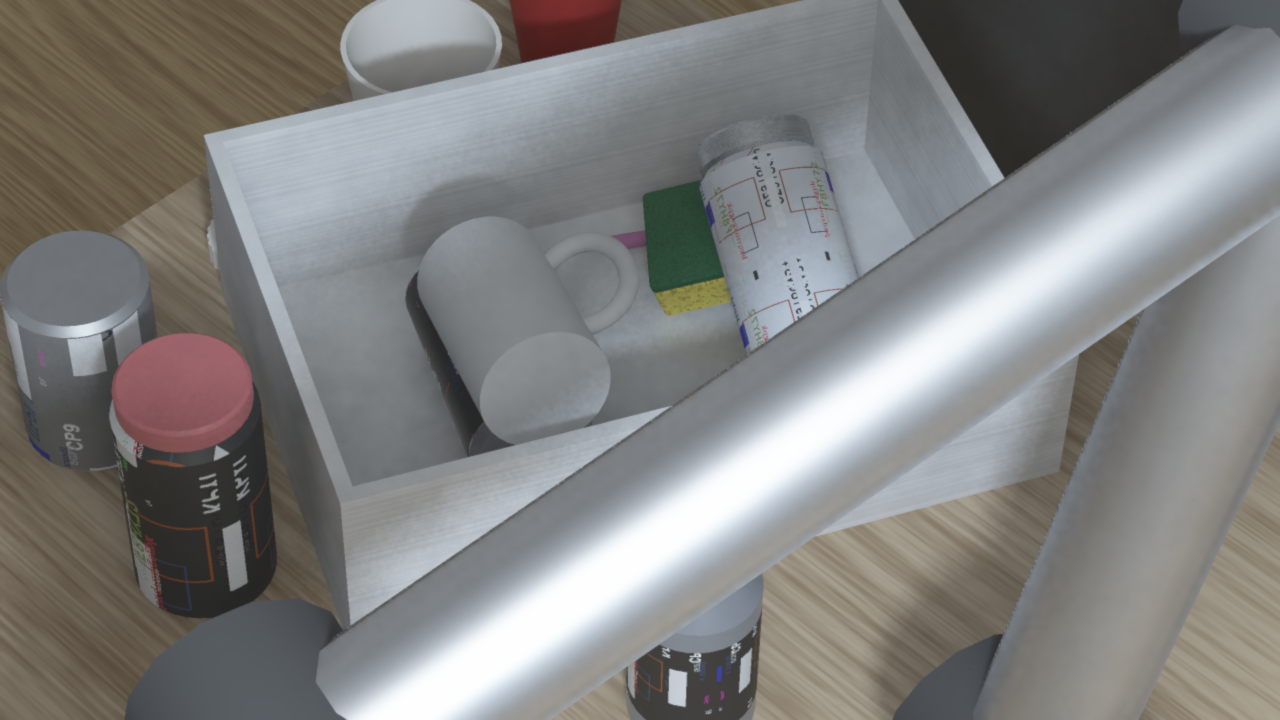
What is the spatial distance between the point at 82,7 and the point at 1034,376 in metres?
2.070

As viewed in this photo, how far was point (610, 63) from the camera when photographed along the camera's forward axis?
68.10 inches

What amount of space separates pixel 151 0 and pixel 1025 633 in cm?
189.7

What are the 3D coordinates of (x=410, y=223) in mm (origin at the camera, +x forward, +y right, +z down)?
(1766, -124, -74)

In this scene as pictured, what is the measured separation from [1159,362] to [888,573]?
430 mm

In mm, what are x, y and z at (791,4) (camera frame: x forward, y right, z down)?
(1754, 82, -191)

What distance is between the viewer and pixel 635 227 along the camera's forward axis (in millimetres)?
1803

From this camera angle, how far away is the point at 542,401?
1.563 m

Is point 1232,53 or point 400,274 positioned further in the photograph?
point 400,274

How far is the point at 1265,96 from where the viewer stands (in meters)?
1.127

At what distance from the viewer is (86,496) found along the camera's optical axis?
1.672 meters

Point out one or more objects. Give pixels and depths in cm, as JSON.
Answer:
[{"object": "can", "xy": [74, 339], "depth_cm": 160.3}, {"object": "jar", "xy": [193, 475], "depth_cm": 153.2}]

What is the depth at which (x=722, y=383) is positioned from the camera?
1.127 meters

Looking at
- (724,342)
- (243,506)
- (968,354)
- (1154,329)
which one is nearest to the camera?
(968,354)

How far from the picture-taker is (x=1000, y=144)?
2173mm

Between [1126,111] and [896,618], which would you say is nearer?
[1126,111]

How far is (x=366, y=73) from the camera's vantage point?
1804mm

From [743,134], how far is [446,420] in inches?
8.51
